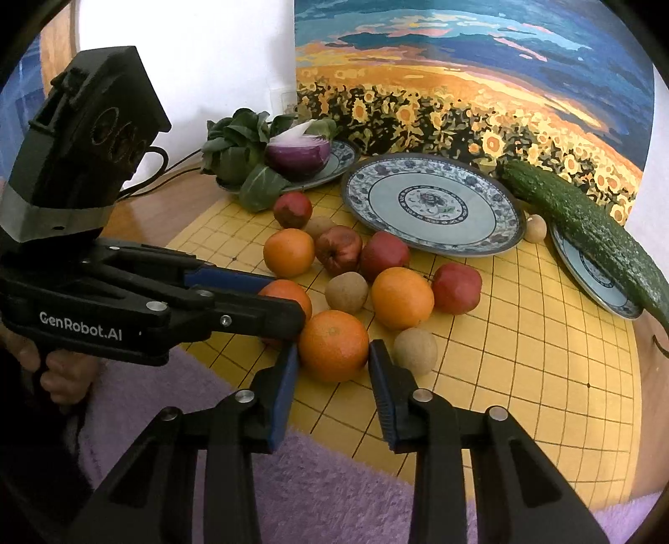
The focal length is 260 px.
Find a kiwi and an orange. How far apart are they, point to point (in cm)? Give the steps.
Kiwi: pixel (347, 289), depth ≈ 14.0 cm
Orange: pixel (333, 346), depth ≈ 10.7 cm
Difference in the image plane ≈ 2.4 cm
Depth difference = 14.0 - 10.7 = 3.3 cm
Distance = sqrt(difference in the image plane^2 + depth difference^2) = sqrt(2.4^2 + 3.3^2) = 4.1 cm
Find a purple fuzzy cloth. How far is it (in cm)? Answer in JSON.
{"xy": [314, 495], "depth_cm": 8.5}
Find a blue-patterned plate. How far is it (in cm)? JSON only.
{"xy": [442, 206], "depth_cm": 21.6}
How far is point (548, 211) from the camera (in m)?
0.17
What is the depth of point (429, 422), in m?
0.06
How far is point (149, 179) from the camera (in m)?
0.35
